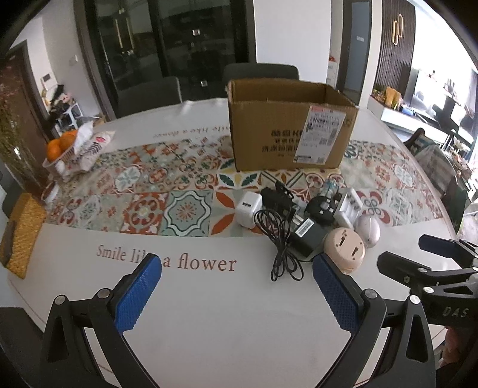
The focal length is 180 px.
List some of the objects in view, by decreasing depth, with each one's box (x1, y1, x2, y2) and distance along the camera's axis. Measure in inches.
black chair: [223, 63, 299, 86]; 28.0 in
black chair: [116, 76, 182, 118]; 26.3 in
black coiled cable: [254, 209, 311, 281]; 11.8 in
black power adapter: [260, 181, 295, 221]; 11.6 in
white charger: [334, 188, 363, 230]; 11.1 in
black power adapter: [305, 196, 337, 225]; 10.9 in
white charger: [235, 191, 263, 229]; 10.7 in
brown cardboard box: [228, 78, 358, 171]; 10.7 in
white computer mouse: [355, 214, 380, 248]; 9.7 in
black power adapter: [288, 214, 329, 258]; 9.7 in
beige round power socket: [324, 227, 365, 274]; 8.9 in

